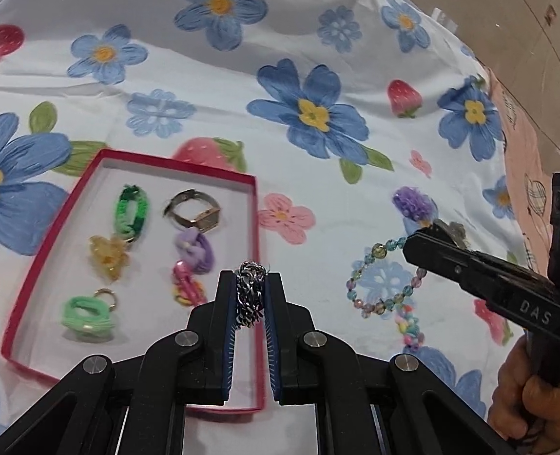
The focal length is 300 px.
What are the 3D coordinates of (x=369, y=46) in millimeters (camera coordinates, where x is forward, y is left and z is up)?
(595, -223, 418)

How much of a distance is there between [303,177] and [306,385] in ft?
1.33

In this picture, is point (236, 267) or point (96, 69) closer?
point (236, 267)

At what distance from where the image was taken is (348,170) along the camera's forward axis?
51.6cm

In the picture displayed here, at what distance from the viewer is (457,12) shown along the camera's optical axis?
710 mm

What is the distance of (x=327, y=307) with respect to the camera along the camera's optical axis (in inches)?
12.63

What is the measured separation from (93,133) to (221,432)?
0.41 metres

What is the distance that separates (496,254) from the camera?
1.935 ft

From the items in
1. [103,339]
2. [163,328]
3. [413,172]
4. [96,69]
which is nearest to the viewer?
[103,339]

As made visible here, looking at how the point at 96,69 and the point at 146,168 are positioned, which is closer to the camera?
the point at 146,168

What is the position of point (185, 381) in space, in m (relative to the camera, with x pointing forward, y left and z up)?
(0.068, 0.023, -0.040)

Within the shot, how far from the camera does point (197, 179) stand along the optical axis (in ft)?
1.25

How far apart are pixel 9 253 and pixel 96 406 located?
0.27 metres

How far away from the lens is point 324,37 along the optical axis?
556mm

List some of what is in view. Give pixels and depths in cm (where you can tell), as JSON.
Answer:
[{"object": "watch", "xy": [194, 213], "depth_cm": 34.8}, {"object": "pastel bead string", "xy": [409, 328]}, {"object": "silver chain", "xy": [250, 299]}, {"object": "yellow clip", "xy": [109, 257], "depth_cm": 24.5}, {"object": "red shallow box", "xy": [253, 225], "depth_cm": 34.8}, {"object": "purple scrunchie", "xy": [411, 201], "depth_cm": 51.3}]

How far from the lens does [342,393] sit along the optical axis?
0.205 feet

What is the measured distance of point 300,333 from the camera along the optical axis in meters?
0.09

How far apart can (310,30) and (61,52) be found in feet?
1.64
